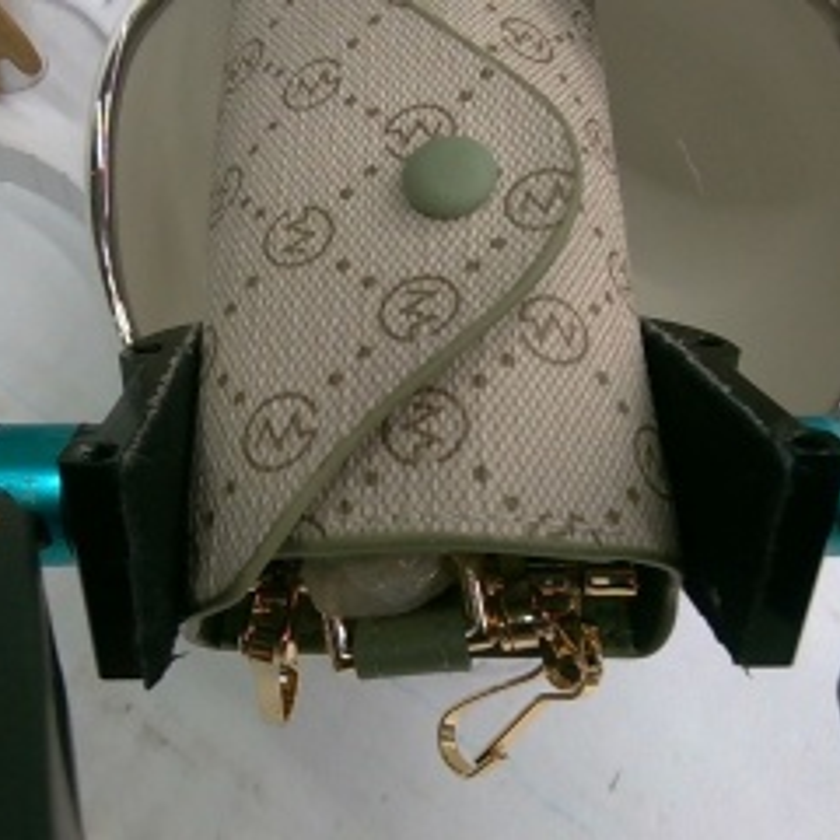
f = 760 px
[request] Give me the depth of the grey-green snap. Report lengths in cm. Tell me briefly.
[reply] Somewhere near 9.3 centimetres.
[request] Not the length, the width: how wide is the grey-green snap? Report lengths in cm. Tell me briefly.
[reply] 1.2 centimetres
